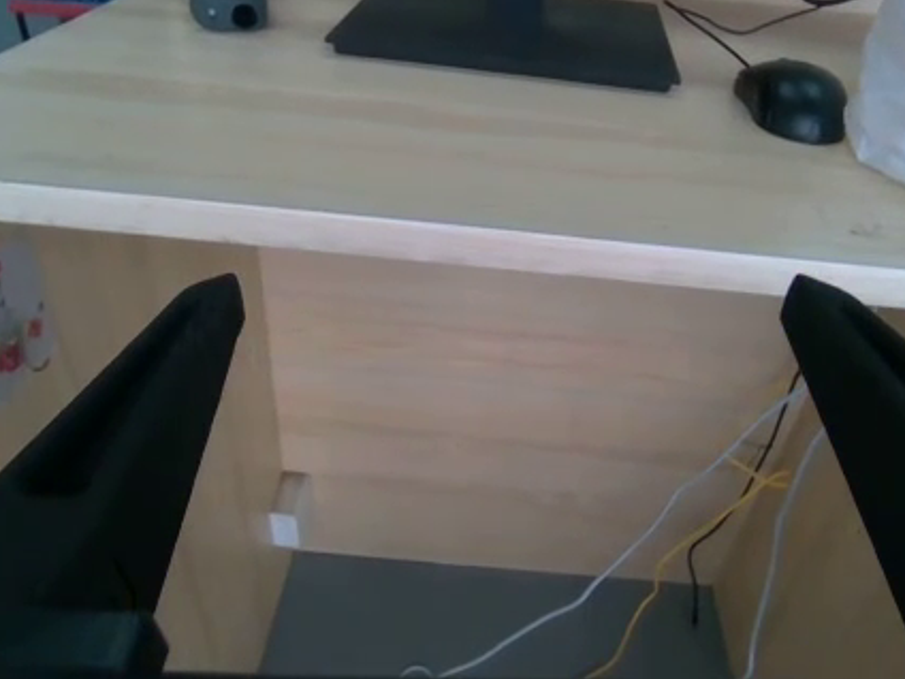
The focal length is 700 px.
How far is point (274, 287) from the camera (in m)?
0.819
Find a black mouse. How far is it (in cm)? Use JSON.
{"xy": [792, 95], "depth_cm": 38.6}
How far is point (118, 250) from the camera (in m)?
0.515
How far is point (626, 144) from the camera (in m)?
0.362
